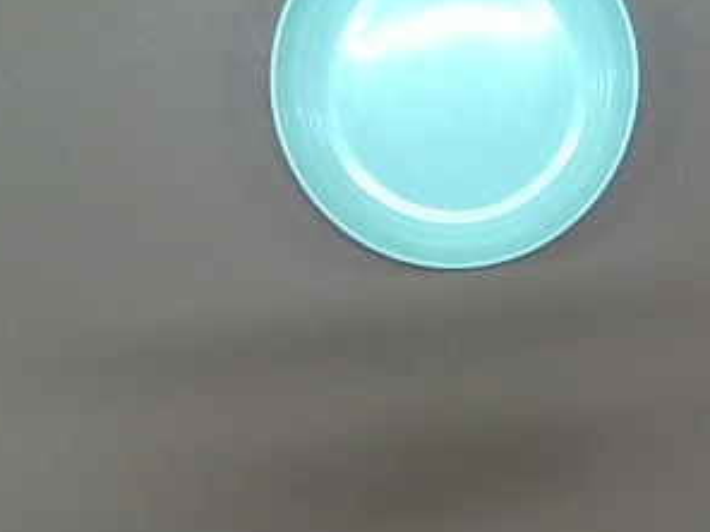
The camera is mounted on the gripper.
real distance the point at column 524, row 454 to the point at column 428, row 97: 0.219 m
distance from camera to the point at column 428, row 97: 0.523 m
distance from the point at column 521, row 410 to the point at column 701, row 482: 0.122 m
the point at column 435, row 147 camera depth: 0.527 m
